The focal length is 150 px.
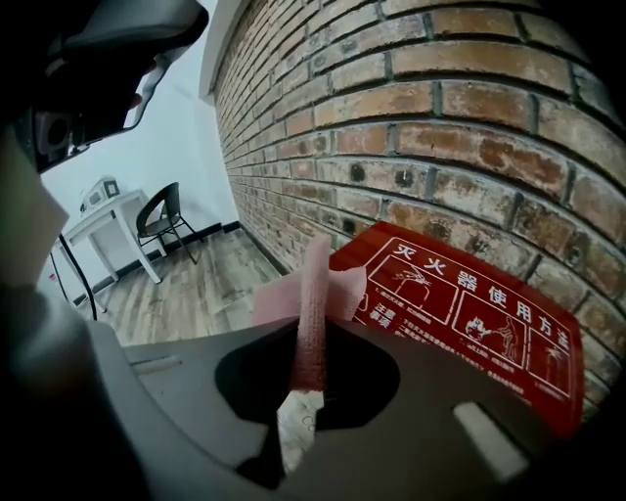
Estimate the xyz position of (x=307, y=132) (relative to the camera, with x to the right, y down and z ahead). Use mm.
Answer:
(-14, -265, 295)

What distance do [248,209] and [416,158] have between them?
1.07 m

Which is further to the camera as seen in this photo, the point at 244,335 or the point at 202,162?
the point at 202,162

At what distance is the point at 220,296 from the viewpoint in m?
0.79

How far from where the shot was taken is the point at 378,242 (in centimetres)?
18.1

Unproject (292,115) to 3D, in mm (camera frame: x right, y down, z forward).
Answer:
(-53, -333, 303)

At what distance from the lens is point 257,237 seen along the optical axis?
1.10 metres

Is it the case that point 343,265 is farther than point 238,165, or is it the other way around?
point 238,165

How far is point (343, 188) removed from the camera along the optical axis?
0.949ft

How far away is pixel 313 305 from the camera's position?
94 mm

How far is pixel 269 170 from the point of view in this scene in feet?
1.71

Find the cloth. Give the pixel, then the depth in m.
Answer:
[318,293], 0.098 m

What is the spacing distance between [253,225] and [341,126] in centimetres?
99.0

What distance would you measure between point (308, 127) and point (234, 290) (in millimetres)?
909

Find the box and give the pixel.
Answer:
(470, 314)

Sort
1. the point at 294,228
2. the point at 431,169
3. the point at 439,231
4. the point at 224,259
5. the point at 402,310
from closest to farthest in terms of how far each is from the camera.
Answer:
the point at 402,310
the point at 431,169
the point at 439,231
the point at 294,228
the point at 224,259

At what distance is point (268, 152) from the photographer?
471 millimetres

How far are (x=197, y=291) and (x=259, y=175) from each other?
85.5cm

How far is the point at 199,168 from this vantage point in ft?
3.77
